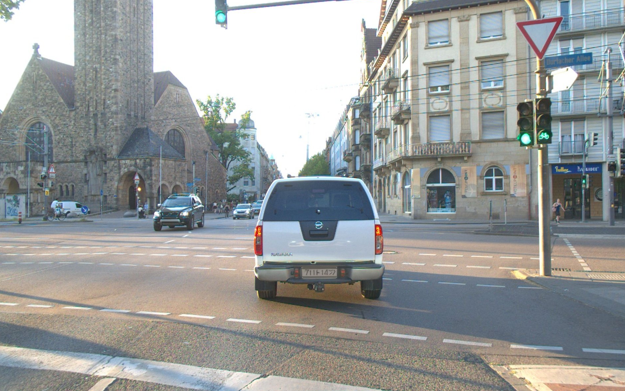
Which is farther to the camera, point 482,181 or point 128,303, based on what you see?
point 482,181

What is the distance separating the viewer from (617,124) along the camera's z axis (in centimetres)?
3643

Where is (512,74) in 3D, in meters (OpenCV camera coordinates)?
(14.63, -8.41, 38.92)

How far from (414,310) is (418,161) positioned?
35.5 metres

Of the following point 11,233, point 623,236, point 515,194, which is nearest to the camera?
point 623,236

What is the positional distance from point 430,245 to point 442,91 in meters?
27.7

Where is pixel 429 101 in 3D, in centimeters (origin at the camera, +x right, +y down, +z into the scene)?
(909, -696, 4130)

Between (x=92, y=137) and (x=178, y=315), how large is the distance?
223 feet

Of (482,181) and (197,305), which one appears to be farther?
(482,181)

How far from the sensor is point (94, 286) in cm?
933

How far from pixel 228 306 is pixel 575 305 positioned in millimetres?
4727

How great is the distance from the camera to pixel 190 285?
368 inches

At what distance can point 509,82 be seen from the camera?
127ft

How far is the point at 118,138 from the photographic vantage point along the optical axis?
221 feet

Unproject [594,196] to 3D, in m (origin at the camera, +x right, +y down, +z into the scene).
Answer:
(21.47, 0.08, 40.37)

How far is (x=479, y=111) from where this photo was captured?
39.8 meters

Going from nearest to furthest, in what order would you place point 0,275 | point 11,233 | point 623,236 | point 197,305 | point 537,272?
point 197,305 → point 537,272 → point 0,275 → point 623,236 → point 11,233

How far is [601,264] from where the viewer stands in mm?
11439

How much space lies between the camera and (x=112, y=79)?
6752 centimetres

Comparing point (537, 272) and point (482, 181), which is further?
point (482, 181)

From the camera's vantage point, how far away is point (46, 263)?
44.6ft

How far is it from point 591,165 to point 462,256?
29.3 m

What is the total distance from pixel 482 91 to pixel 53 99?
5708 centimetres
